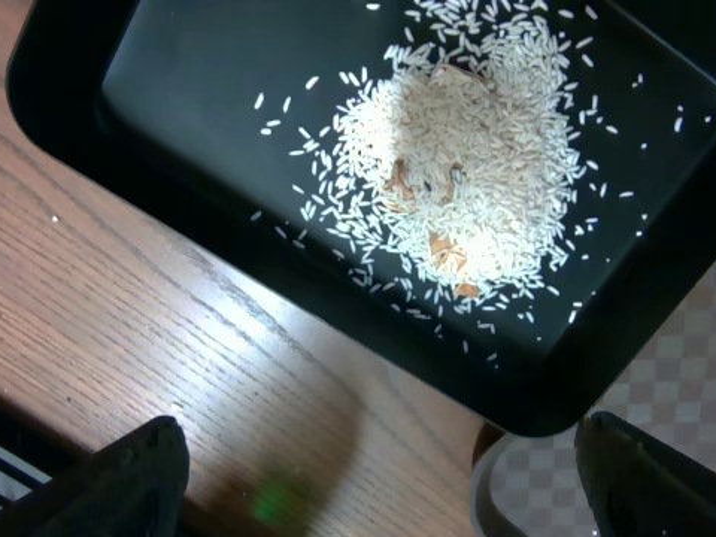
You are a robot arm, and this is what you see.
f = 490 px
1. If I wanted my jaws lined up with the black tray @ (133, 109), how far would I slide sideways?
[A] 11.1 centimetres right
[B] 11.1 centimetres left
[B]
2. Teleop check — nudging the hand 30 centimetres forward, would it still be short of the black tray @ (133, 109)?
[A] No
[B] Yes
[A]
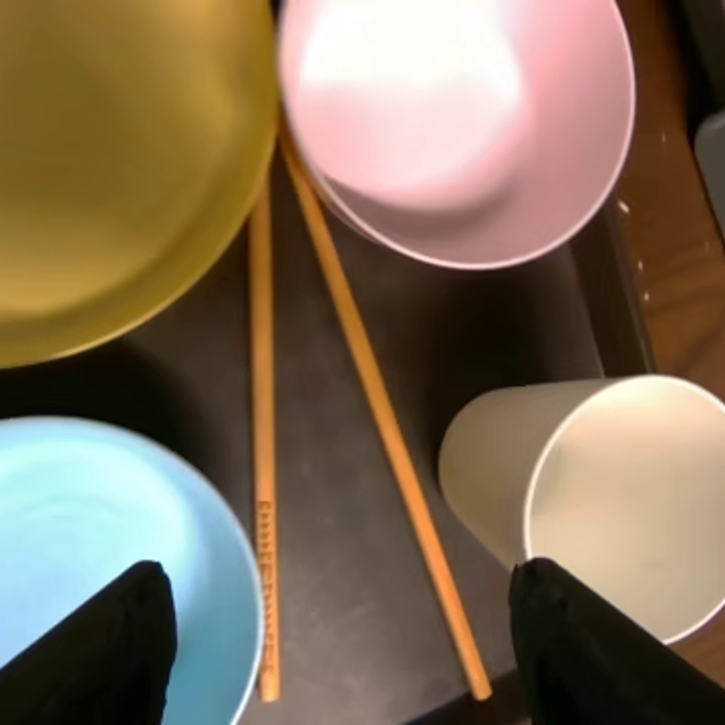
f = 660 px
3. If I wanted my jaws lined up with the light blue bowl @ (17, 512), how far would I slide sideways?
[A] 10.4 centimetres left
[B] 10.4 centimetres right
[A]
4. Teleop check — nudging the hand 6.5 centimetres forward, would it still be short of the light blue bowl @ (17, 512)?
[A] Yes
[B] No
[A]
